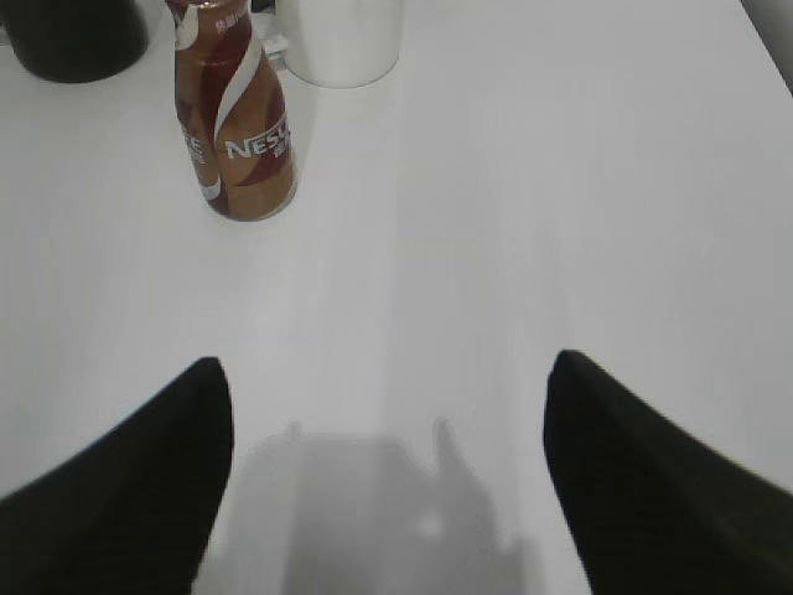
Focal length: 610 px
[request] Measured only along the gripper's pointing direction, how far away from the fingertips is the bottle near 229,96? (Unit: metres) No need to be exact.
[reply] That'd be 0.20 m.
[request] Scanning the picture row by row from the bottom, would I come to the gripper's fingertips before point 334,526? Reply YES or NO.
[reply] NO.
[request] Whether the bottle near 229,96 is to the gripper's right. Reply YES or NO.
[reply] NO
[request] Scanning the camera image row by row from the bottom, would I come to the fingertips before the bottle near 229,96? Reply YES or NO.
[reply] YES.
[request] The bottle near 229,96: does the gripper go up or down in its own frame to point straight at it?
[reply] Go up.
